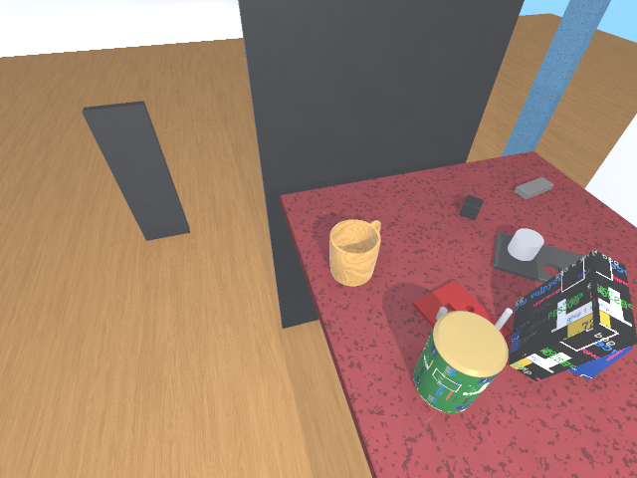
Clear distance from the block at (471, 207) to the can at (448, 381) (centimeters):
29.1
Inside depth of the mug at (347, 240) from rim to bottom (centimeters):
7.3
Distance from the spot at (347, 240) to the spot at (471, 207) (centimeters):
24.8
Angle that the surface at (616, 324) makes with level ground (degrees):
15
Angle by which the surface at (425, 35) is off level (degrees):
90
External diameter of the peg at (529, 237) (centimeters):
4.2
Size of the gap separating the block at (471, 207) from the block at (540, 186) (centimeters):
10.9
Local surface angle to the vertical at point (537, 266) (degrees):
90
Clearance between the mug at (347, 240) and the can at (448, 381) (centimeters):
13.5
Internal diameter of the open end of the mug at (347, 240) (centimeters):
6.7
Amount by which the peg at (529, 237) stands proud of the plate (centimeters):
3.3
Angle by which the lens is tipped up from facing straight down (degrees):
44
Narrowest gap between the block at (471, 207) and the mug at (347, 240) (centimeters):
18.2
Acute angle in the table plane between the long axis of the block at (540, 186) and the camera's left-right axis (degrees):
27
